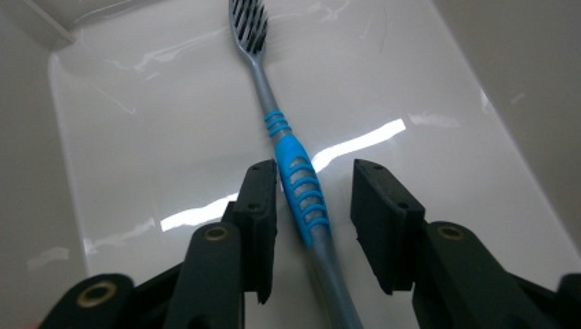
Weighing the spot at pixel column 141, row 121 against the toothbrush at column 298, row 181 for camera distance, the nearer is the toothbrush at column 298, row 181.
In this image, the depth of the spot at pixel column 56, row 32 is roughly 127 millimeters.
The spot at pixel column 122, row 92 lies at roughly 127 millimeters from the camera.
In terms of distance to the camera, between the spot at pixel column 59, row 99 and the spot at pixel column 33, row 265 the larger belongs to the spot at pixel column 59, row 99.
